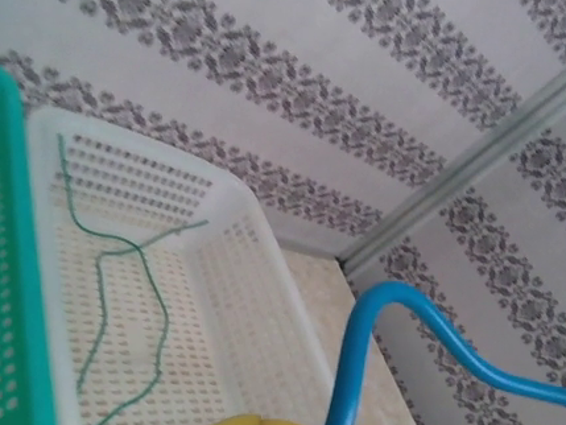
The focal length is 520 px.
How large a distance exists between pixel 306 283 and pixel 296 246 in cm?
9.8

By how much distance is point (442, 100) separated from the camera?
731 mm

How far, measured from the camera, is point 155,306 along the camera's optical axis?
0.516 meters

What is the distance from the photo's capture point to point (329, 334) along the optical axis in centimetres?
72.5

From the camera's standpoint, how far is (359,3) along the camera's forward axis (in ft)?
1.852

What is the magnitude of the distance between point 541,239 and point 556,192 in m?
0.070

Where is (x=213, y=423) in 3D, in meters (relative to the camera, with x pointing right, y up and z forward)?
(-0.066, -0.199, 0.473)

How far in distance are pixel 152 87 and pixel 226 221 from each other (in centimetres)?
16.4

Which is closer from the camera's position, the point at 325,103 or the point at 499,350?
the point at 325,103

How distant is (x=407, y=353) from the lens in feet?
2.784

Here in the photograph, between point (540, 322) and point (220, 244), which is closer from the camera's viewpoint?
point (220, 244)

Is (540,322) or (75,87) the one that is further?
(540,322)

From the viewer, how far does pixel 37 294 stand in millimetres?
312

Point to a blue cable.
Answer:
(355,339)

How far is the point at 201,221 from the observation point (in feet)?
1.959

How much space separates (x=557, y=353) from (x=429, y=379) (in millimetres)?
192

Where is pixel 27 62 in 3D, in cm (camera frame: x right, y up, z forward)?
(-23.7, 13.8, 47.8)

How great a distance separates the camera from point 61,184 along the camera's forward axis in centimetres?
48.2
